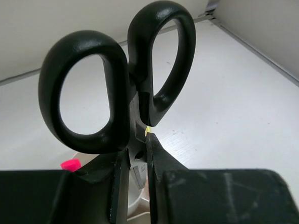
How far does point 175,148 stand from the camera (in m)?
0.387

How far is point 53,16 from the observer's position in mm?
417

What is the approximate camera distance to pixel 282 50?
1.976 feet

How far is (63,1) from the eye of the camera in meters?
0.407

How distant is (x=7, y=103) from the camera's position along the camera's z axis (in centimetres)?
40.4

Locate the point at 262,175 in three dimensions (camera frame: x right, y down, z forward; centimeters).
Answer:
(2.0, 1.1, 3.4)

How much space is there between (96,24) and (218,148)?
40.8 cm

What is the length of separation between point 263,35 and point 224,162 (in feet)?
1.565

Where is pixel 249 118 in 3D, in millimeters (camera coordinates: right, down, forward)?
(230, 14, 452)

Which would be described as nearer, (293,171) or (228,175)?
(228,175)

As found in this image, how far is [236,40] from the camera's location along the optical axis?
0.644 meters

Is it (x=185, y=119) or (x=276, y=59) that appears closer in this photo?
(x=185, y=119)

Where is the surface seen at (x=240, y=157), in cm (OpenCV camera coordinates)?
(18.2, 9.0, 39.1)

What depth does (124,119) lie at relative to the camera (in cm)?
7.9

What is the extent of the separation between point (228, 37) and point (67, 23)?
47.9cm

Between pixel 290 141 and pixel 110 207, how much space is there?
0.485 m

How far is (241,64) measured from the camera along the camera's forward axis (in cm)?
56.2

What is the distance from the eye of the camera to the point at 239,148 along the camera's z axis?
1.324 feet

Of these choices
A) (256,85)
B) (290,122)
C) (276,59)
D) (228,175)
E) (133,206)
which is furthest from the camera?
(276,59)

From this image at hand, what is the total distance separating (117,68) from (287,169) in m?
0.449

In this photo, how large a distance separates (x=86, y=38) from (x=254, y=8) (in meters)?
0.742

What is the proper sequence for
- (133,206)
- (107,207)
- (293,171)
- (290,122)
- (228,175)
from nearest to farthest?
(228,175)
(107,207)
(133,206)
(293,171)
(290,122)

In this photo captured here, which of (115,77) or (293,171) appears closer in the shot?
(115,77)
